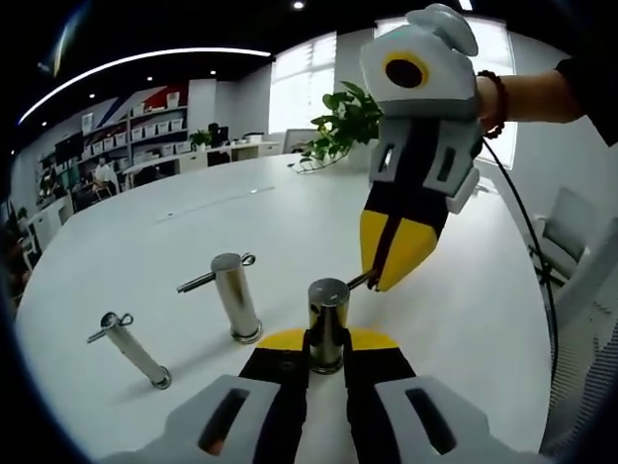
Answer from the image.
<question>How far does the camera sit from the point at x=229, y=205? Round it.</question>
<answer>The point at x=229, y=205 sits about 39 centimetres away.</answer>
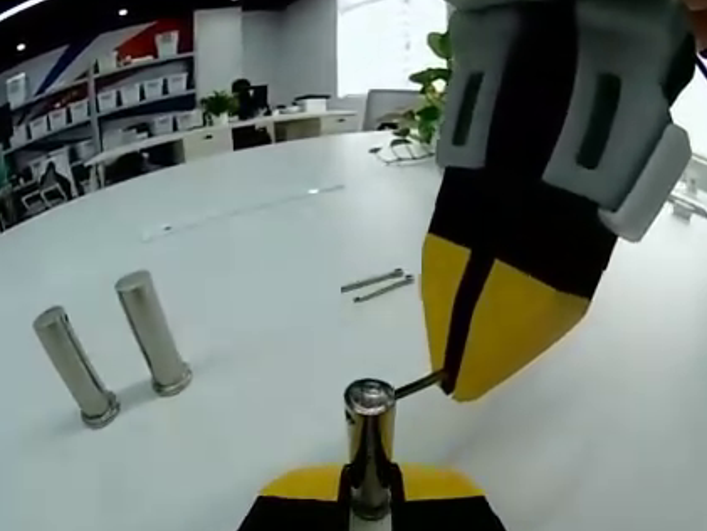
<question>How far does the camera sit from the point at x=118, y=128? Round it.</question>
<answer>The point at x=118, y=128 sits about 389 centimetres away.</answer>
